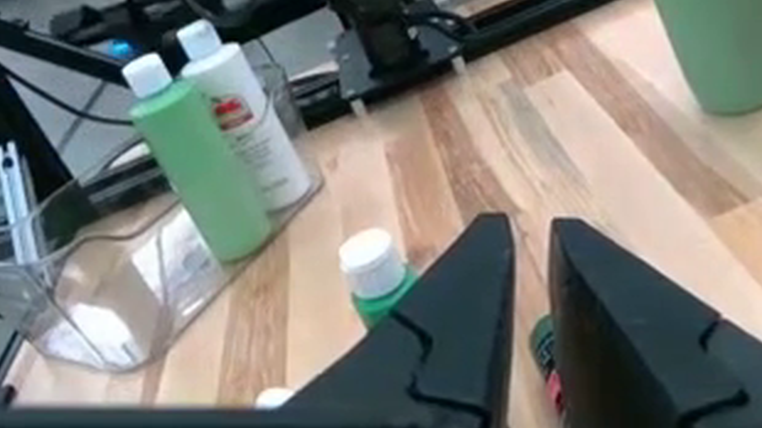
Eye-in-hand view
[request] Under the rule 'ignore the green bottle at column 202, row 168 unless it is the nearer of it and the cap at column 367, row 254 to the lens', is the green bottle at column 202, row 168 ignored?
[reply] yes
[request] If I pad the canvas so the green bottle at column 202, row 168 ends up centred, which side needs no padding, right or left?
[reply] right
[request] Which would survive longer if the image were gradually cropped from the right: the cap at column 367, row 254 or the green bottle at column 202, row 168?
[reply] the green bottle
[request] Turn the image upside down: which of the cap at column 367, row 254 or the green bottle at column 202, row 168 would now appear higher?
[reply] the cap
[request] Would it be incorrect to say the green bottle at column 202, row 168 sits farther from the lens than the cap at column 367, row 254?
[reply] no
